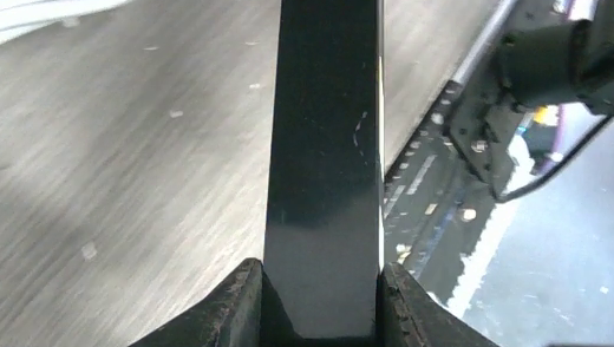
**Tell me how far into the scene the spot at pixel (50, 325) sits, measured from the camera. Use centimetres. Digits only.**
22.4

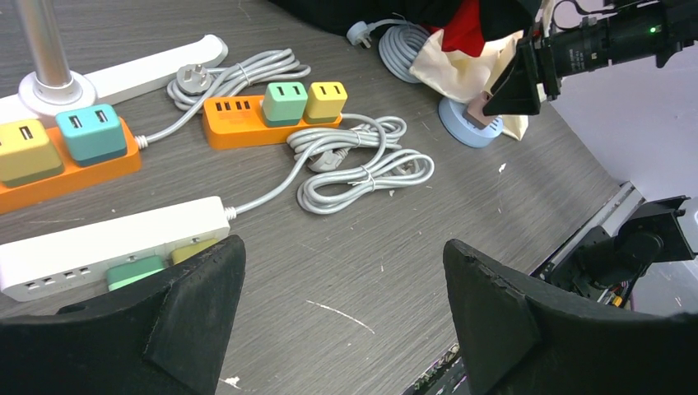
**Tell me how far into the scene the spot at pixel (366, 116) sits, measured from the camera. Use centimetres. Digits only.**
51.1

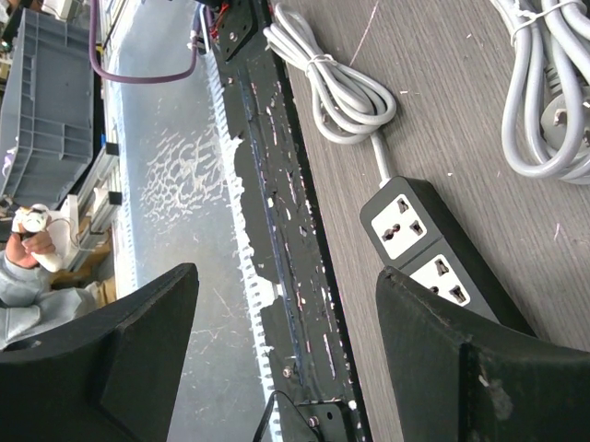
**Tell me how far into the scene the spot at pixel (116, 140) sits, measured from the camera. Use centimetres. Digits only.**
86.9

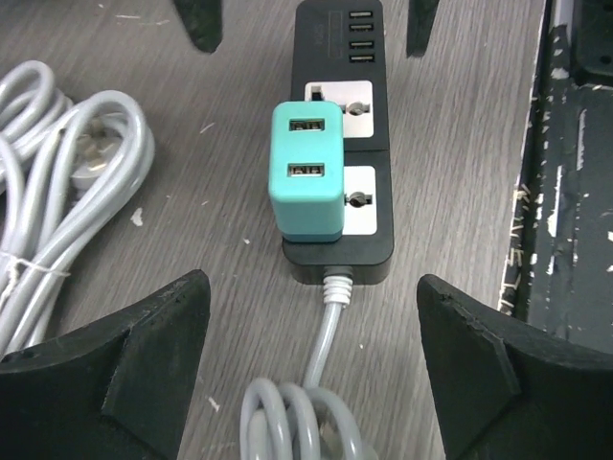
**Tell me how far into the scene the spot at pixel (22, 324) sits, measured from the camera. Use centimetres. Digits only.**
18.2

